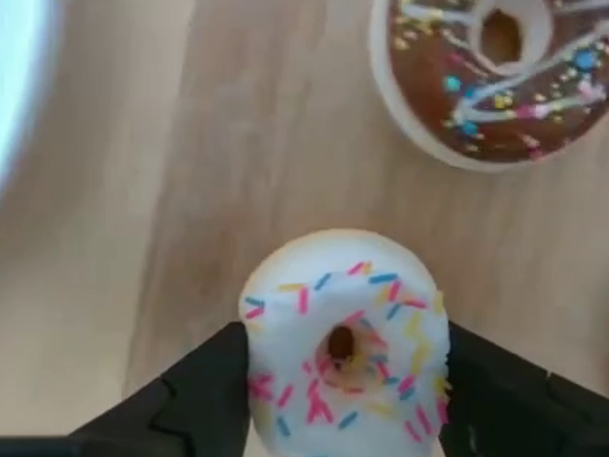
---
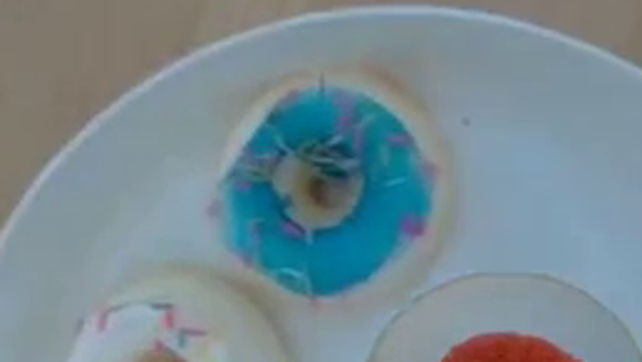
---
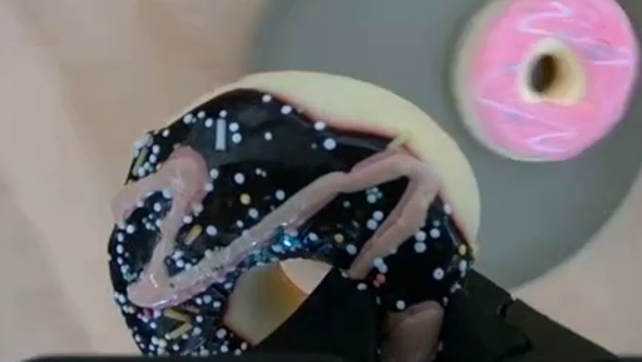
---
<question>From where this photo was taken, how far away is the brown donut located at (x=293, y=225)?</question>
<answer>around 85 mm</answer>
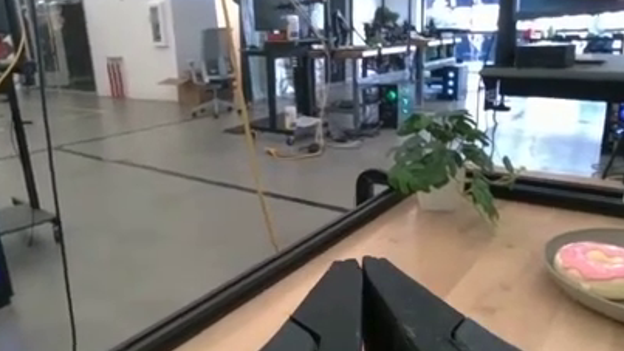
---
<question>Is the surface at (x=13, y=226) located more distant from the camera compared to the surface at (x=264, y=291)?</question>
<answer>yes</answer>
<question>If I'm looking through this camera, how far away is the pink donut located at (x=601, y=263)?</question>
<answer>around 462 mm</answer>
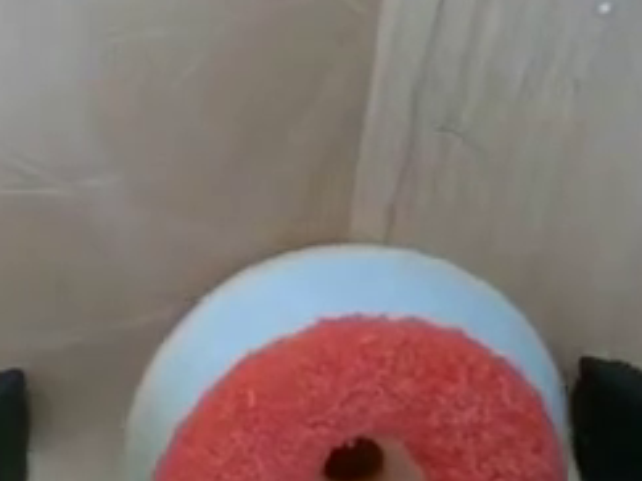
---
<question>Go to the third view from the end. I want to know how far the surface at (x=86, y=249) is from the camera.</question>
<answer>around 264 mm</answer>
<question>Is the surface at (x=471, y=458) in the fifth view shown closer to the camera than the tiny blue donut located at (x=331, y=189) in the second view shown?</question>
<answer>yes</answer>
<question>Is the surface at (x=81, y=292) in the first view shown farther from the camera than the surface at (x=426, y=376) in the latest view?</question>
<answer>yes</answer>
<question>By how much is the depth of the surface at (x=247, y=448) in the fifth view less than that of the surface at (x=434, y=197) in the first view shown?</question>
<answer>20 mm</answer>
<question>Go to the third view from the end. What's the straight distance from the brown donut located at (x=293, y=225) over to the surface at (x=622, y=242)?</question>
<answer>around 264 mm</answer>
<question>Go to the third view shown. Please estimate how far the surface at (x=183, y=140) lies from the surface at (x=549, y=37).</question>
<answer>around 182 mm</answer>
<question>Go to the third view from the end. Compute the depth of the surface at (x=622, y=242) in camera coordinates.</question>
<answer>around 275 mm</answer>
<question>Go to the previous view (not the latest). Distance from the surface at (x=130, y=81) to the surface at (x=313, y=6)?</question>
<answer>around 2473 mm</answer>
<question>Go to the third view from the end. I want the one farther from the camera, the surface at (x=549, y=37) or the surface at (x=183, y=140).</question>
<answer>the surface at (x=549, y=37)</answer>
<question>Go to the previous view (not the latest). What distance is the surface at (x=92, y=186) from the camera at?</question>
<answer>around 3508 mm</answer>
